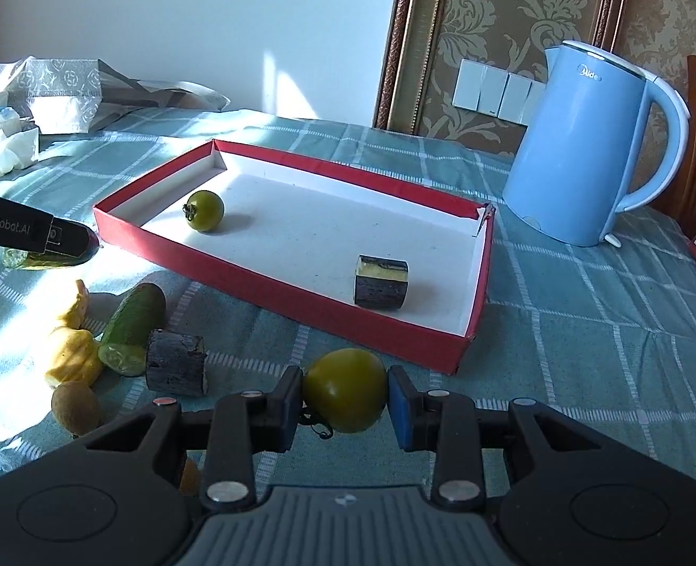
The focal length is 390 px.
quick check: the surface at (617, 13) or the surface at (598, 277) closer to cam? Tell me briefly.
The surface at (598, 277), it seems.
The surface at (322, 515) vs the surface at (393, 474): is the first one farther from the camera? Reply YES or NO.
NO
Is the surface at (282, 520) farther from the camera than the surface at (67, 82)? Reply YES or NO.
NO
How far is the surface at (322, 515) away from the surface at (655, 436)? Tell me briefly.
About 30.8 cm, straight-line.
